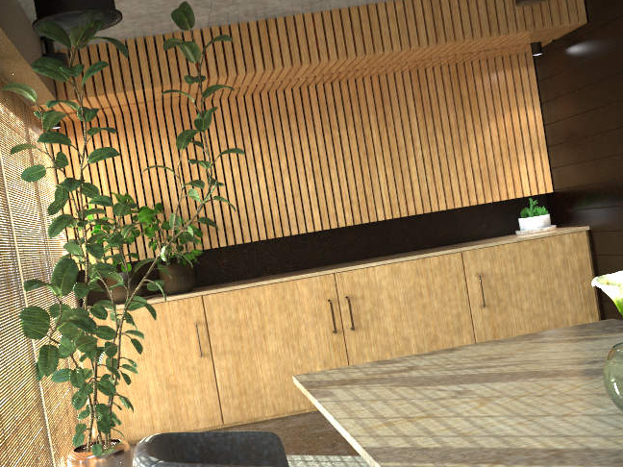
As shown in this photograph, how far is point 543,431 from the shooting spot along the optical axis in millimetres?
2819

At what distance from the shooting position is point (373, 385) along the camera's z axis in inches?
156

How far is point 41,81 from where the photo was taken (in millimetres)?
6147

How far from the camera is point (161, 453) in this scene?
354 cm

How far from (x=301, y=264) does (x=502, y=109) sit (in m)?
2.56

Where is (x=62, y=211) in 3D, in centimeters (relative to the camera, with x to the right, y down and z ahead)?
(-240, -21, 805)

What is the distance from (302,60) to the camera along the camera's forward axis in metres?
7.34

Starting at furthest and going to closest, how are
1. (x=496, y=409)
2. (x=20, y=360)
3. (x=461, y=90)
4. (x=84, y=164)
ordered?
(x=461, y=90)
(x=84, y=164)
(x=20, y=360)
(x=496, y=409)

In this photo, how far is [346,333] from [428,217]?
1.70m

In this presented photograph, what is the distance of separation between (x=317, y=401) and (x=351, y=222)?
15.8 ft

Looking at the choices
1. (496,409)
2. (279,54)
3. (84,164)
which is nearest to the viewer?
(496,409)

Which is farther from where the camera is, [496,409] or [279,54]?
[279,54]

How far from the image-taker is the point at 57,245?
24.0 feet

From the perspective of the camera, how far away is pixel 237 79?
744 cm

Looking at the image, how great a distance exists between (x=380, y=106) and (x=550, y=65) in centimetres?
167

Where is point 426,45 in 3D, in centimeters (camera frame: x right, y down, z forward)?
(98, -162, 752)

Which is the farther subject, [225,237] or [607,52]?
[225,237]

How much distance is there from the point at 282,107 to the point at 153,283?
3.20 meters

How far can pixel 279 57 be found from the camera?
731 centimetres

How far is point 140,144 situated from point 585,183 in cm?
422

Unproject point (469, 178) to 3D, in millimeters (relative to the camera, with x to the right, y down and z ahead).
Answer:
(1578, -551, 8756)

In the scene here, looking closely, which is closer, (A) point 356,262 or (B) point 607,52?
(B) point 607,52

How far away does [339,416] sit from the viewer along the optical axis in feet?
11.3
